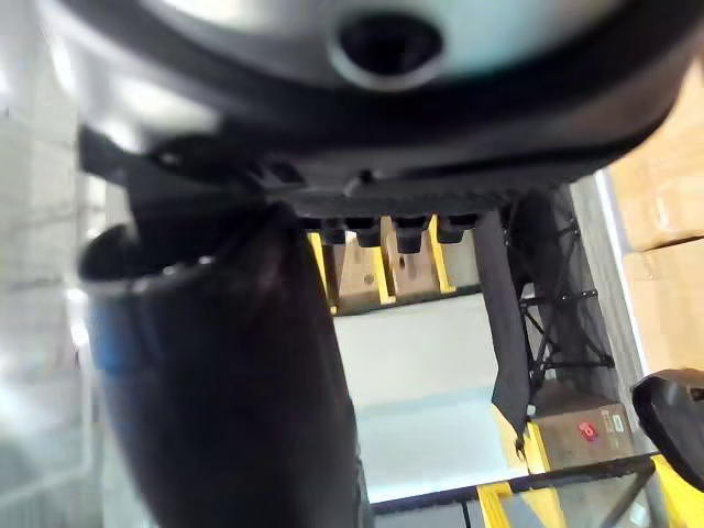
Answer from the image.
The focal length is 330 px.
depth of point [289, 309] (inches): 2.3
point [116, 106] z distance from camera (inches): 2.1
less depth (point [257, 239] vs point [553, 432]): point [257, 239]
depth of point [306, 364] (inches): 2.4
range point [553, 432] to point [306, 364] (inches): 65.4
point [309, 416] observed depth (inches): 2.4
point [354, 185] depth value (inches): 2.5
